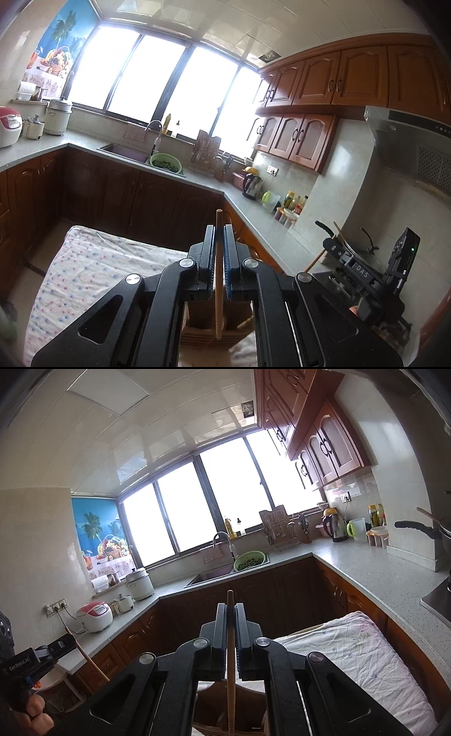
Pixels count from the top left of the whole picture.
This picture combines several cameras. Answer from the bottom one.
farther of the grey countertop @ <367, 566> and the spot at pixel <150, 468>	The spot at pixel <150, 468>.
the spot at pixel <193, 535> or the spot at pixel <317, 604> farther away	The spot at pixel <193, 535>.
depth difference (the spot at pixel <207, 538> farther than the spot at pixel <147, 662>)	2.13 metres.
depth reading for the spot at pixel <300, 582>	1.28 metres.
the spot at pixel <334, 465> camera depth	0.85 metres.
straight-line distance the spot at pixel <193, 535> to the grey countertop @ <367, 566>	1.94 metres.
